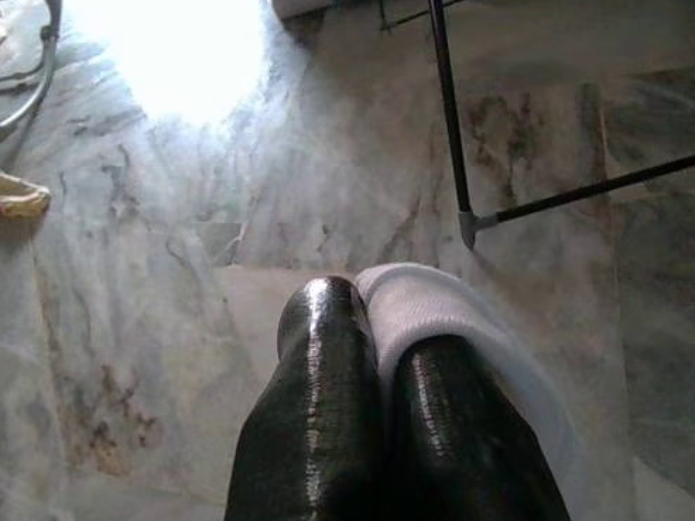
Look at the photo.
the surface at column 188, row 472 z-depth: 737 millimeters.
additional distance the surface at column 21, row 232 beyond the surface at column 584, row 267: 215 millimeters.
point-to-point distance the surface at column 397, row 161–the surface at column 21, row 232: 701 millimeters.
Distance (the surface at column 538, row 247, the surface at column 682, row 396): 272 millimeters.
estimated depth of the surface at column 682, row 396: 703 millimeters.
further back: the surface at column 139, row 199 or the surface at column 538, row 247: The surface at column 139, row 199.
